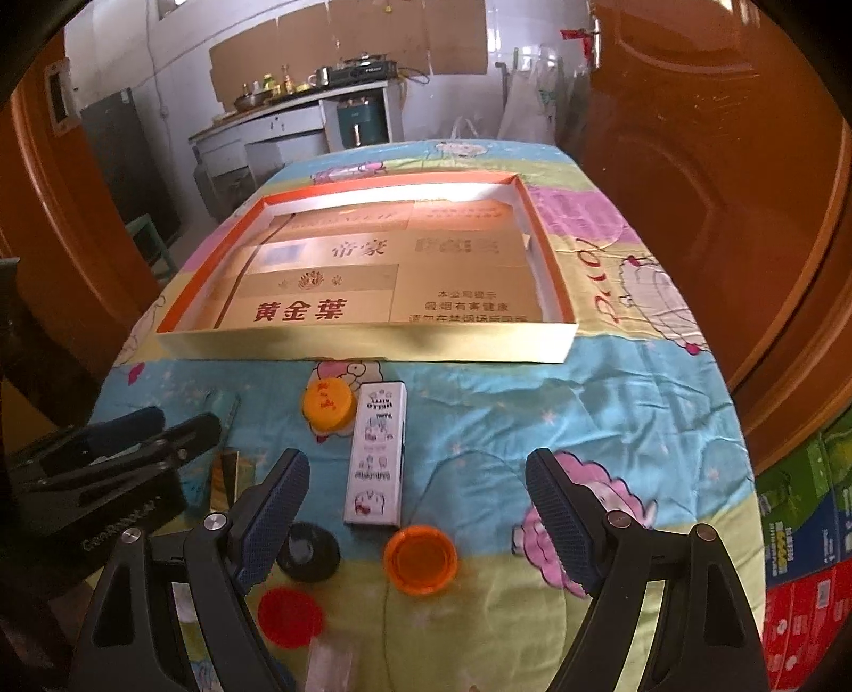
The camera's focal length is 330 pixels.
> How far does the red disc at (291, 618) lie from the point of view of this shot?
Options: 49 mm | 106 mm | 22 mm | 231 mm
106 mm
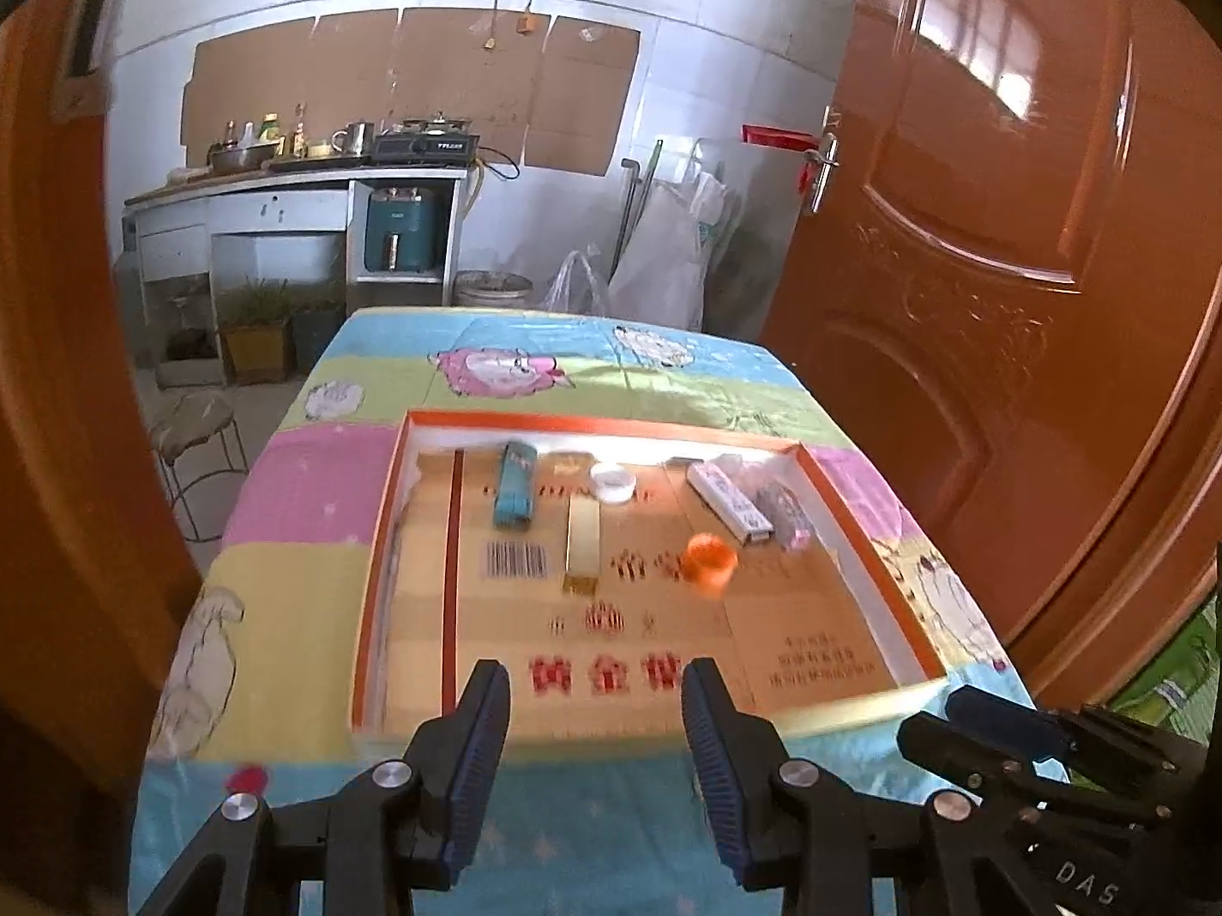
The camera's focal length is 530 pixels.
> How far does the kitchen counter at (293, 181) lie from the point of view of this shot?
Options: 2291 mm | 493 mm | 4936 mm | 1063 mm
1063 mm
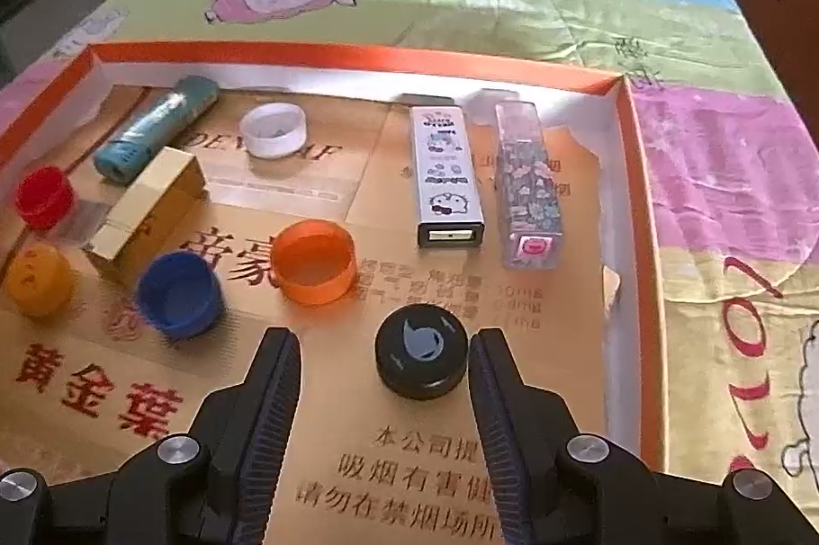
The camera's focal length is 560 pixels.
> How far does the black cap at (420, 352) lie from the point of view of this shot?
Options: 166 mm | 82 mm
166 mm
